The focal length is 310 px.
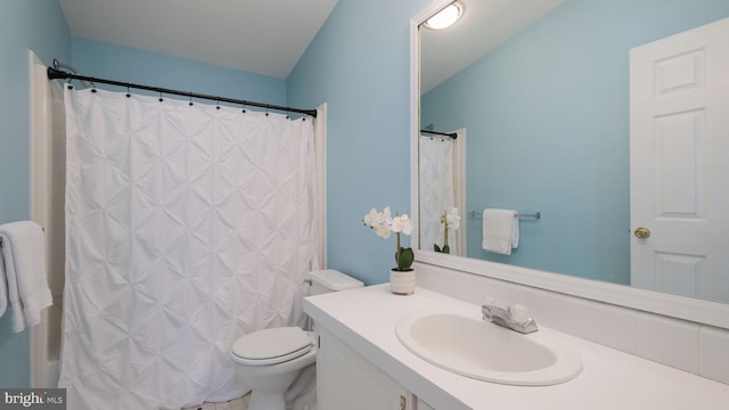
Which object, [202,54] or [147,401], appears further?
[202,54]

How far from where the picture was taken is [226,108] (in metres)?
1.96

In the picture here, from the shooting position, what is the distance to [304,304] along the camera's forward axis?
1.18 metres

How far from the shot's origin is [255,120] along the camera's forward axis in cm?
207

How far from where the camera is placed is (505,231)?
3.42ft

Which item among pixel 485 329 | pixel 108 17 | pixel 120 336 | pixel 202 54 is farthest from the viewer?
pixel 202 54

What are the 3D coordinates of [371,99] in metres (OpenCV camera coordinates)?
(0.04, -0.58, 1.69)

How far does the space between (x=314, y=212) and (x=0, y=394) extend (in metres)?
1.62

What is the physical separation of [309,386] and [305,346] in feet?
1.04

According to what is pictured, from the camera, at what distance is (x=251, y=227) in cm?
204

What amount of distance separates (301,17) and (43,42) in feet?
4.69

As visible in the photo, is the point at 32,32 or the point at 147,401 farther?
the point at 147,401

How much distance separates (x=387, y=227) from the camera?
1282 millimetres

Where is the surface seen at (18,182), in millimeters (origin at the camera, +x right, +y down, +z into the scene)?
(-1463, -94, 1298)

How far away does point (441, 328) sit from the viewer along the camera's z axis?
1.01 meters

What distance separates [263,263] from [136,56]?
1.99m

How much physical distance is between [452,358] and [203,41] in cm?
272

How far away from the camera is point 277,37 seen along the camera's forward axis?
2.37 metres

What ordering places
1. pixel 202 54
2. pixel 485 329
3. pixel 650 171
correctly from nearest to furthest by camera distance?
pixel 650 171
pixel 485 329
pixel 202 54

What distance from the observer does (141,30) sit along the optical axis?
2213mm

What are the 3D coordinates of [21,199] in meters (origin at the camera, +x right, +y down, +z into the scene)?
(-1.48, -0.02, 1.33)

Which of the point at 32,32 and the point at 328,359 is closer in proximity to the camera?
the point at 328,359

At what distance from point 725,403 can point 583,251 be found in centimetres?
37
